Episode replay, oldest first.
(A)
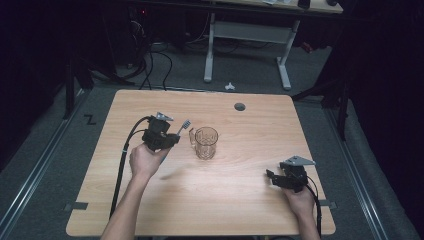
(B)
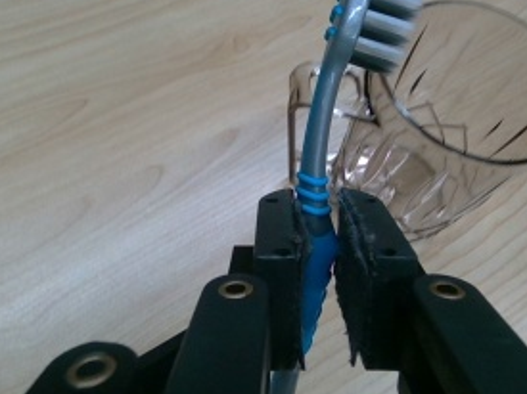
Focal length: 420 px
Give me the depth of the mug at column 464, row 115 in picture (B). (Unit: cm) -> 20.2
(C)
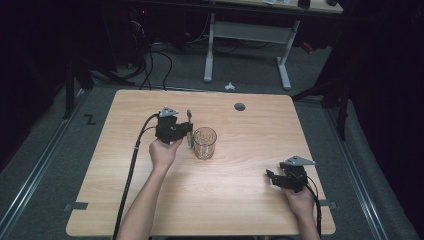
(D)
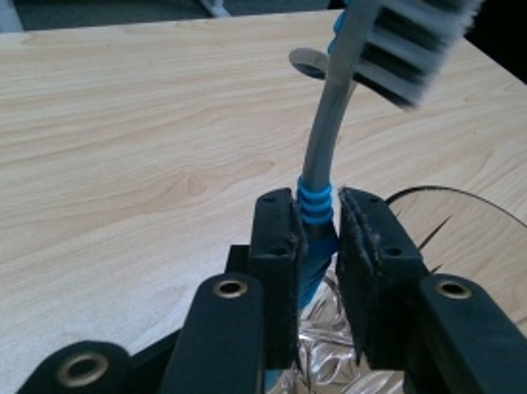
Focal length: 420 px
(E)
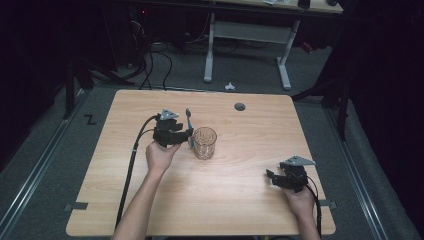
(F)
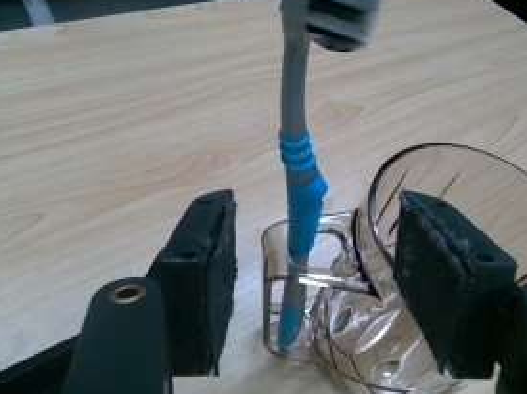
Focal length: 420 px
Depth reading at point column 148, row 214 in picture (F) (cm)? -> 23.3
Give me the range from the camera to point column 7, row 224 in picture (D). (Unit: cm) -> 20.8
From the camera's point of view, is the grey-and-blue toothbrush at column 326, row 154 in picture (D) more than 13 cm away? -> no
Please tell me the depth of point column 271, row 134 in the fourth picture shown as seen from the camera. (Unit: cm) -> 30.0
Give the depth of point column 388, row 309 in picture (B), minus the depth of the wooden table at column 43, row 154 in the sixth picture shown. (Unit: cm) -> -17.4
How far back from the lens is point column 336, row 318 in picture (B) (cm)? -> 20.9
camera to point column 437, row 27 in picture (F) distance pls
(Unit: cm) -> 42.0
